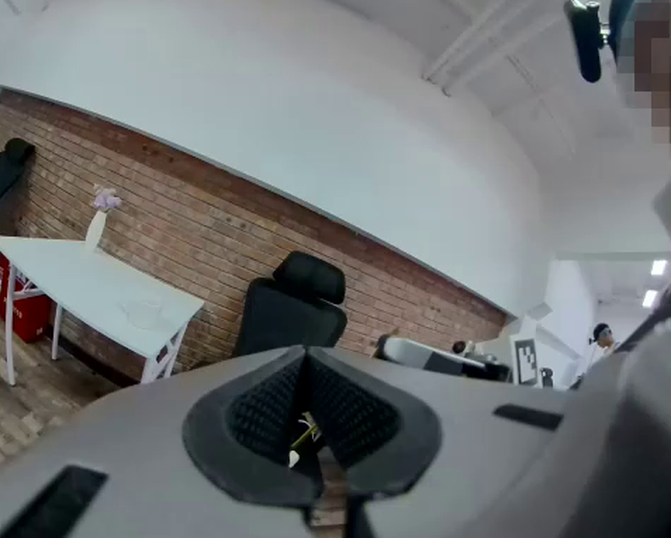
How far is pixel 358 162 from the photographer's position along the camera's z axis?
109.3 cm

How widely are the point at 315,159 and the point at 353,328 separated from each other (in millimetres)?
1010

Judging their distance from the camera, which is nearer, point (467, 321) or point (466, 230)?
point (466, 230)

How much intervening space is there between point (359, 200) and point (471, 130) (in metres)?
1.330

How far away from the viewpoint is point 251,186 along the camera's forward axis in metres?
1.032

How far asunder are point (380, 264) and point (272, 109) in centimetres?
110.5

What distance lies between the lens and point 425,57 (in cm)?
124.1

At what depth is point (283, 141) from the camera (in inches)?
37.00

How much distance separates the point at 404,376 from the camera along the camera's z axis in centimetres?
8.6

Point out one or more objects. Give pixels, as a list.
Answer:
- table (96, 280)

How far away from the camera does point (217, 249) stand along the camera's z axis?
39.53 inches

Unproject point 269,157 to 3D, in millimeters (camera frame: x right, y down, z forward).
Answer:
(-320, -554, 924)

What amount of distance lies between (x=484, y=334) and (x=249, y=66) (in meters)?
2.749

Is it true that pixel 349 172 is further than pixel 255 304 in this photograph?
Yes

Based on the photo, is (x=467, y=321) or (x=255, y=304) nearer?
(x=255, y=304)

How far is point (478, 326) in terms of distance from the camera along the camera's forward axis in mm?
1761

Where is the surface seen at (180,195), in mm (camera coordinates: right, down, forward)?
(-821, -381, 905)

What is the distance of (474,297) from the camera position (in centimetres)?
169.5
